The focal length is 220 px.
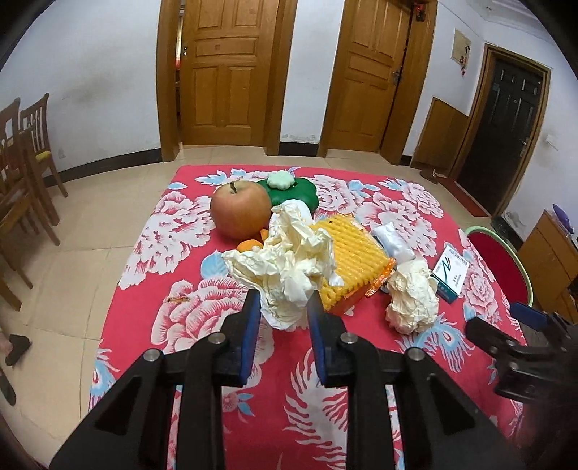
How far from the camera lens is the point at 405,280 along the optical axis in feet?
0.56

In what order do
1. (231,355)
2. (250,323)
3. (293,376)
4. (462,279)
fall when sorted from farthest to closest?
(462,279) → (293,376) → (250,323) → (231,355)

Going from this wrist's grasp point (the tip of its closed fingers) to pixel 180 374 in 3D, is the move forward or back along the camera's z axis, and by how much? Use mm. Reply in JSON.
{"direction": "back", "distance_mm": 72}

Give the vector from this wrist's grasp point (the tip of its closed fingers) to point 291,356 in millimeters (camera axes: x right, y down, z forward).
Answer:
(4, 63, 37)

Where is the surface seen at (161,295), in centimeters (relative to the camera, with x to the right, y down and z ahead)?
(-12.4, 5.5, 19.1)

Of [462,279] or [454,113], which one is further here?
[454,113]

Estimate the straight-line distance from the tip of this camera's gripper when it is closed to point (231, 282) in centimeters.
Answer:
10.2

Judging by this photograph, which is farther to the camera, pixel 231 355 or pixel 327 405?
pixel 327 405

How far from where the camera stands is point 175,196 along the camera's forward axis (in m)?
0.31

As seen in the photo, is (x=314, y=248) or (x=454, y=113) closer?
(x=314, y=248)

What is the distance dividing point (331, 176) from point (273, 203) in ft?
0.59

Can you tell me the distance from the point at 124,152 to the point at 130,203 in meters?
0.67

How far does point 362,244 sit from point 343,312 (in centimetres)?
6.7

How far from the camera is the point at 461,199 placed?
1834 millimetres

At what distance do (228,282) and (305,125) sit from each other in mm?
1777

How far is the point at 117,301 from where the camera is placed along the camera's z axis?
17.2 cm

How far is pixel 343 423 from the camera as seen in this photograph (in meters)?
0.12

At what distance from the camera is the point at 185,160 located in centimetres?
161.9

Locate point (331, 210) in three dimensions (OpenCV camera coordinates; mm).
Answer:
(66, -43, 324)

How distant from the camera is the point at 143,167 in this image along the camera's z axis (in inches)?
59.07

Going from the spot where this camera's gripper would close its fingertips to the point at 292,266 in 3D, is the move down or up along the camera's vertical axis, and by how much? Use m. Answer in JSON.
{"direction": "up", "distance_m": 0.019}

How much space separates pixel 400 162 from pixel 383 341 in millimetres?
2470

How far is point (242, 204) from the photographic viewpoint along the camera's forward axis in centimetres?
22.5

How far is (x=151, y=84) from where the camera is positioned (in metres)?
1.11

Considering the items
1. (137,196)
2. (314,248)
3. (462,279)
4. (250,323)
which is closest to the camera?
(250,323)

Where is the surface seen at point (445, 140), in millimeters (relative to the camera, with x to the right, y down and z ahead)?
(1867, -1164, 1922)

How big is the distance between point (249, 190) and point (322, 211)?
127 mm
